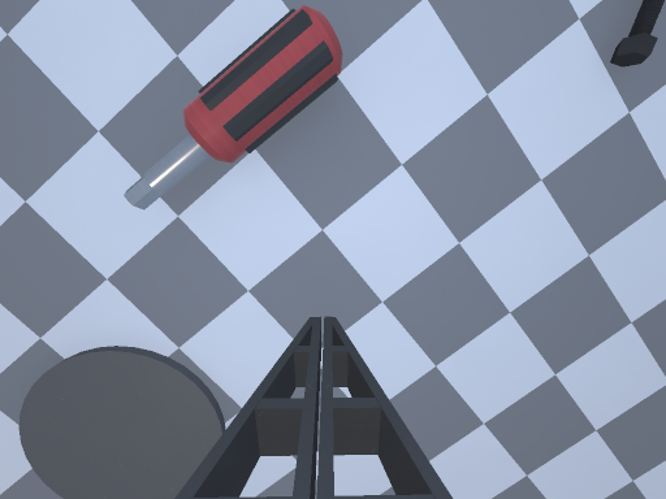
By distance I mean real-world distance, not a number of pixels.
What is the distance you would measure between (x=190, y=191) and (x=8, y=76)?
73mm

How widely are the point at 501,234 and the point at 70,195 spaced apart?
17.5cm

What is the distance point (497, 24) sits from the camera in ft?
0.33

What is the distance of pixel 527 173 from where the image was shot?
0.364 ft

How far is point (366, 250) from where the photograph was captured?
11.5 centimetres

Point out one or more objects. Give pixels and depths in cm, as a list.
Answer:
- coaster (119, 425): 12.2 cm
- screwdriver (250, 99): 8.3 cm
- bolt (639, 37): 9.5 cm

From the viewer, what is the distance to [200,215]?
11.0 centimetres

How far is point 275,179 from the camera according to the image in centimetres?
10.8

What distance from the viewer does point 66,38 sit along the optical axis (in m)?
0.10

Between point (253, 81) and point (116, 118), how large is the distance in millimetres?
61

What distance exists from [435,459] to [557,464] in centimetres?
6.4

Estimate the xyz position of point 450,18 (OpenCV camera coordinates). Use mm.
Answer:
(43, -84, 100)

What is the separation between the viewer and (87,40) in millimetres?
97

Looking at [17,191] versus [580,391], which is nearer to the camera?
[17,191]

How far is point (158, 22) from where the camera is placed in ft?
0.32

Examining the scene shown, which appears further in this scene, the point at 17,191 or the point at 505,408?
the point at 505,408

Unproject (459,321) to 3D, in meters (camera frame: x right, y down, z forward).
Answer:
(0.057, 0.032, 0.123)
